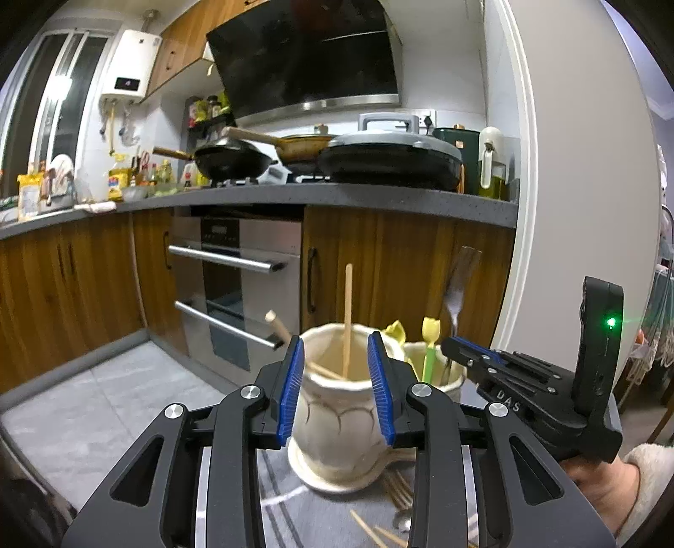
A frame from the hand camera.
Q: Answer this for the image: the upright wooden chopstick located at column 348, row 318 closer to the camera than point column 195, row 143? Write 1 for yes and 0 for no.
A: 1
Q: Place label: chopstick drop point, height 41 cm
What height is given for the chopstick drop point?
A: 41 cm
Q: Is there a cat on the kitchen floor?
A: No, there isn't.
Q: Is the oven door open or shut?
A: The oven door is shut.
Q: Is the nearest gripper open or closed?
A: It's open.
